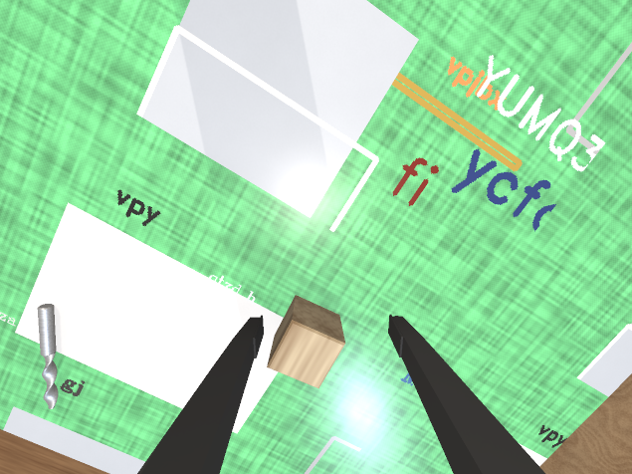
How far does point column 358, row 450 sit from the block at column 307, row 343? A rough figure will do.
104 millimetres
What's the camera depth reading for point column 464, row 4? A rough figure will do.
110 millimetres
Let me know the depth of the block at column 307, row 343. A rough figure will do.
115 millimetres
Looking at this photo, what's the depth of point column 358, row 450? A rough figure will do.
163 millimetres
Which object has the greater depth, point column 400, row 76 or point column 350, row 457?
point column 350, row 457
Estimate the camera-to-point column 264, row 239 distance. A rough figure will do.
132 millimetres
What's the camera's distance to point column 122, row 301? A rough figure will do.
138 millimetres
